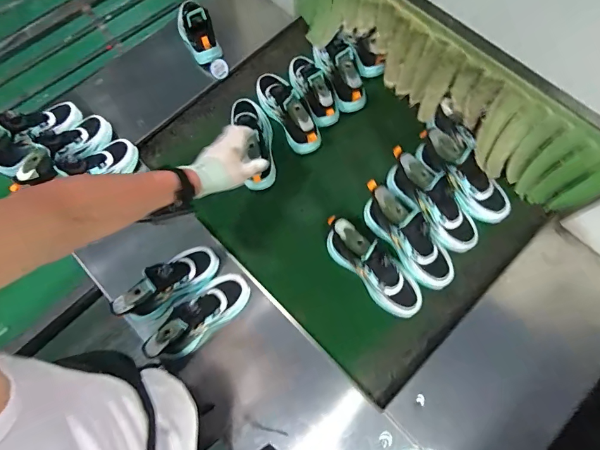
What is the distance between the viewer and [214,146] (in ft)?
2.109

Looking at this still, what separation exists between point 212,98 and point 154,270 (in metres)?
0.494

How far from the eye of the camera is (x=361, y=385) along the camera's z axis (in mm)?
732

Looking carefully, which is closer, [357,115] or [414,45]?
[414,45]

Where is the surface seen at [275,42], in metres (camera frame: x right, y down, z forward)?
(-0.066, -0.479, 0.978)

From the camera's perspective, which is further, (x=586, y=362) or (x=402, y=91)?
(x=402, y=91)

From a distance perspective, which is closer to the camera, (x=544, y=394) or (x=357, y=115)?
(x=544, y=394)

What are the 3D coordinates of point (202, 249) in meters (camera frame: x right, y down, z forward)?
(-0.197, 0.049, 0.754)

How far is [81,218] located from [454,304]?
0.680 metres

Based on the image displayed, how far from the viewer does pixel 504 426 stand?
2.234 feet

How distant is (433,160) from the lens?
36.08 inches

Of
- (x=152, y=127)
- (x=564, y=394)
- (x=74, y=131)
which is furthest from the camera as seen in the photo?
(x=152, y=127)

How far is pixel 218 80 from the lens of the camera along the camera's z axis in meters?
0.941

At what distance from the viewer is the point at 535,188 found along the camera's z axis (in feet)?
2.550

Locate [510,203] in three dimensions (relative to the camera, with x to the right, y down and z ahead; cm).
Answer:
(43.7, -4.5, 77.3)

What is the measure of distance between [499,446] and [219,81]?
987mm

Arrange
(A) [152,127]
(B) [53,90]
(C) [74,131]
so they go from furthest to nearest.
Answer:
1. (B) [53,90]
2. (A) [152,127]
3. (C) [74,131]

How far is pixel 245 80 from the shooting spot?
0.954 meters

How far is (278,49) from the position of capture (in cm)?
96.9

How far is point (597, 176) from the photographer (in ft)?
2.123

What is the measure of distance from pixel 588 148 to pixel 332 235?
46.9cm

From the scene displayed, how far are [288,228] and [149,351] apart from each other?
14.79 inches

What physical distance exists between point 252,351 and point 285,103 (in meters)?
0.837
